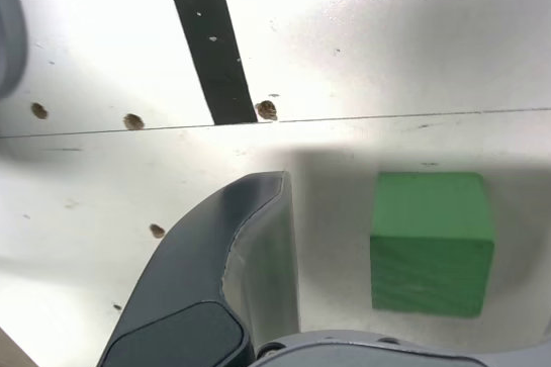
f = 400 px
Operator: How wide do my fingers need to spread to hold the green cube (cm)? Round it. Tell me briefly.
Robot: My estimate is 4 cm.
